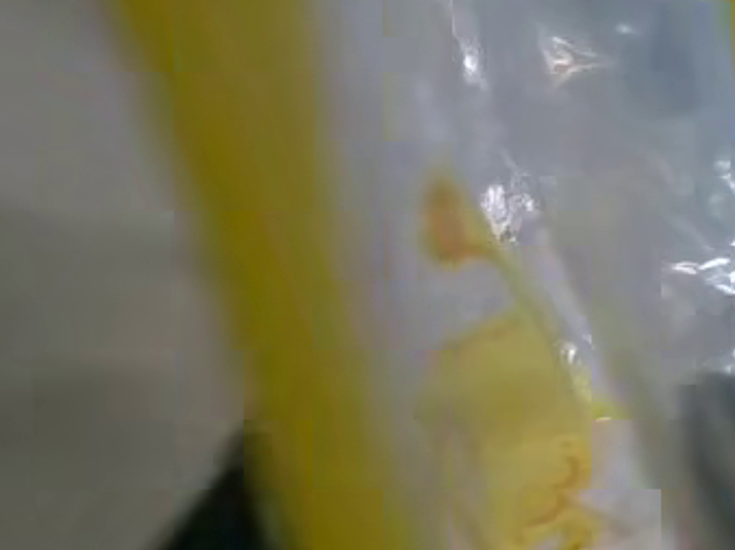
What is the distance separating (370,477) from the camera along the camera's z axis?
0.075m

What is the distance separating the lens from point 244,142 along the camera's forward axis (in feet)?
0.331

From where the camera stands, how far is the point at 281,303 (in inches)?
3.50

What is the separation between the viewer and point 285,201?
98mm
